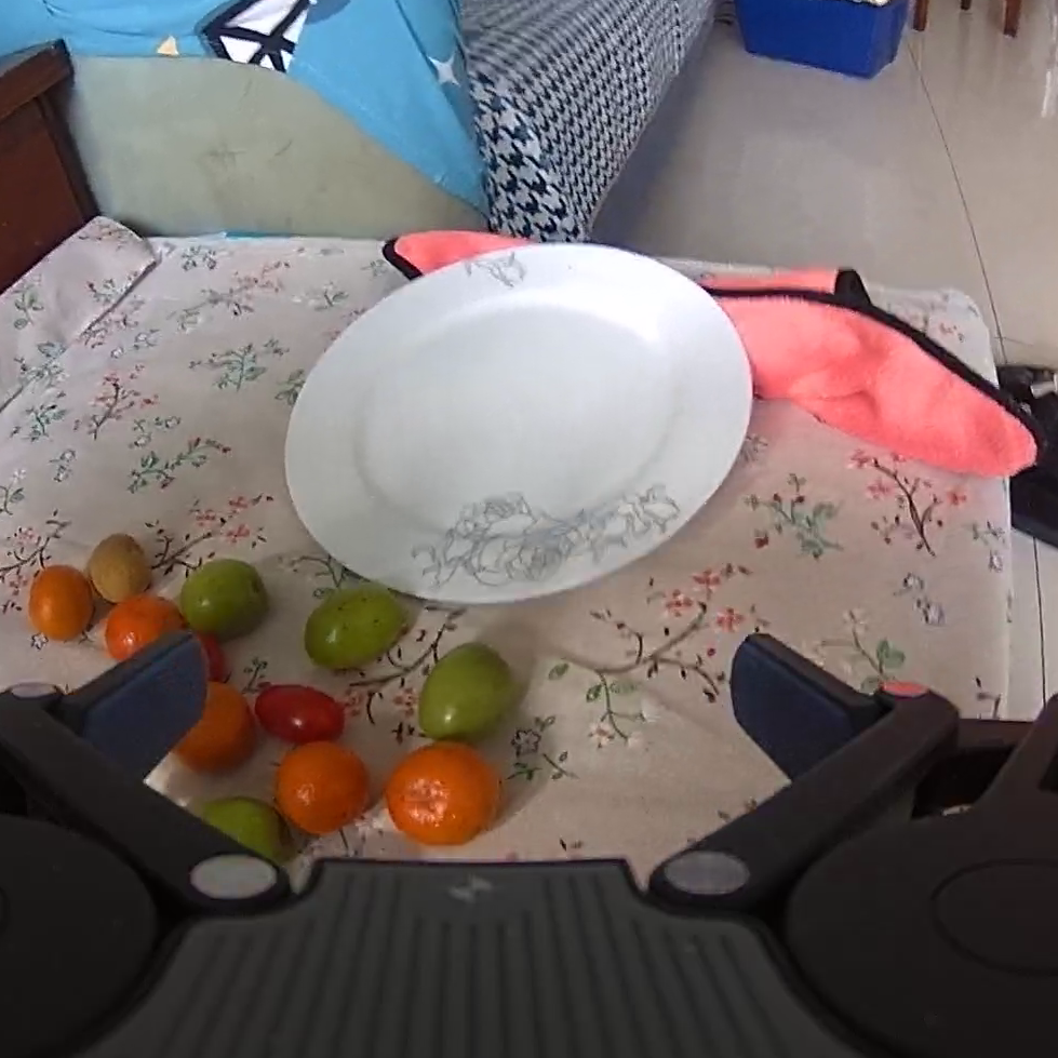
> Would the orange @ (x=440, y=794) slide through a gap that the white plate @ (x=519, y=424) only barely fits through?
yes
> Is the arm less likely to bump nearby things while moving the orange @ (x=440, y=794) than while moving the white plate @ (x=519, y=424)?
yes
